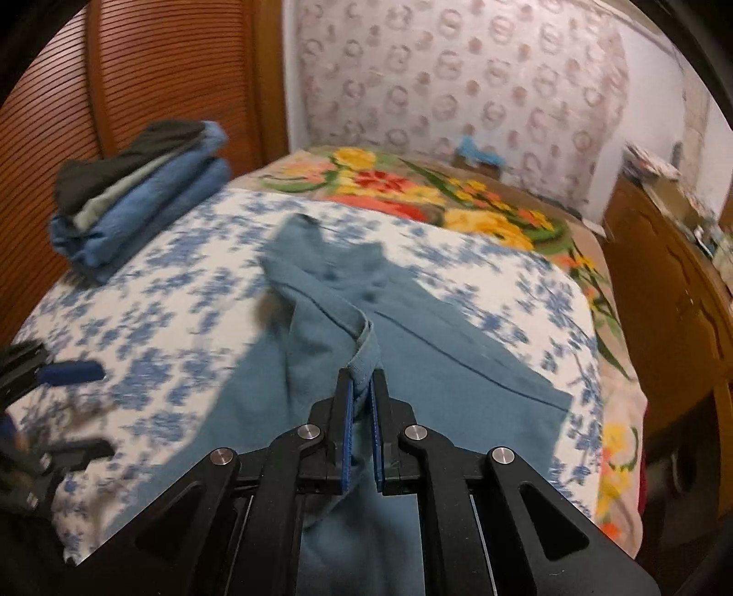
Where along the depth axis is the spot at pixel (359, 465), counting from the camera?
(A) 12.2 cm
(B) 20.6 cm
(A)
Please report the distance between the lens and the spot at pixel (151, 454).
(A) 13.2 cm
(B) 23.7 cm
(A)
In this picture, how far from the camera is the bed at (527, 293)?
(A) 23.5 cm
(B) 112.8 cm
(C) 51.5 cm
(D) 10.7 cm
(A)
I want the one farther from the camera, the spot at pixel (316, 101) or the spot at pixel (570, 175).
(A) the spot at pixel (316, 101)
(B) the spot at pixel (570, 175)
(A)
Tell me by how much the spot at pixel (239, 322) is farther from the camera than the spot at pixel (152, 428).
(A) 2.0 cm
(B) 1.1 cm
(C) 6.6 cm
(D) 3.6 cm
(C)
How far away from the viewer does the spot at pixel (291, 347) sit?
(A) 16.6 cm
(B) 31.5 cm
(A)
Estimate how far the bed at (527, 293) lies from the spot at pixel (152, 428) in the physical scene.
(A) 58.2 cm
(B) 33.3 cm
(B)
